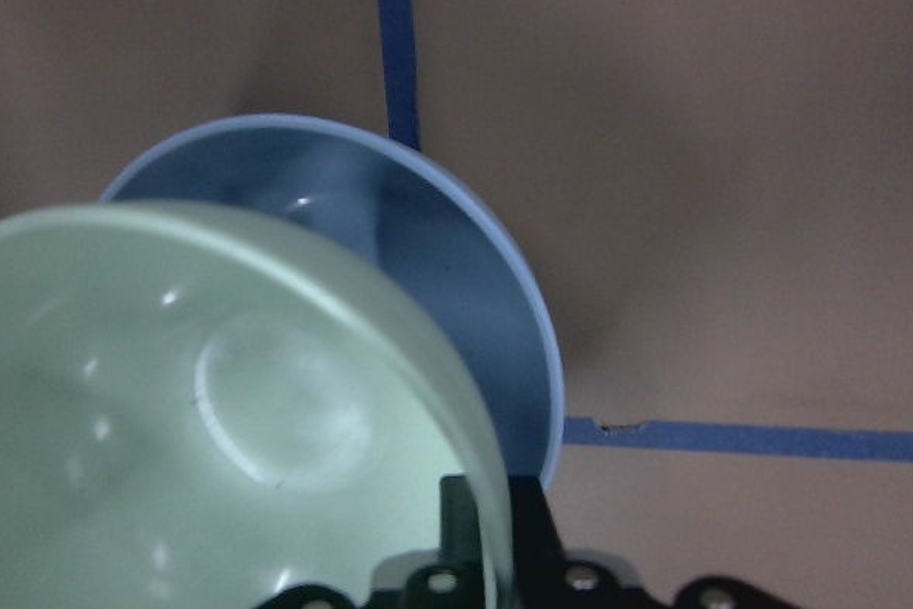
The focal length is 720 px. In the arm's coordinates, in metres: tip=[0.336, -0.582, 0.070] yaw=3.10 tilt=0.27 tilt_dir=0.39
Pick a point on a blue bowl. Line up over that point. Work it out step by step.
Blue bowl: pixel (458, 256)
Going straight down, the gripper lands at: (529, 390)
Error right in the image ≈ -0.020 m
Error up in the image ≈ 0.045 m
Image right, in the arm's axes = (cos(yaw), sin(yaw)) = (cos(3.10), sin(3.10)) = (-0.999, 0.042)
Image up, in the arm's axes = (-sin(yaw), cos(yaw)) = (-0.042, -0.999)
Move = error right × image right + error up × image up = -0.020 × (-0.999, 0.042) + 0.045 × (-0.042, -0.999) = (0.018, -0.046) m
New position = tip + move = (0.336, -0.582) + (0.018, -0.046) = (0.354, -0.628) m
Length of the move = √(0.018² + (-0.046)²) = 0.049 m
Already lined up (within 0.02 m)? 0.049 ≥ 0.02, so no
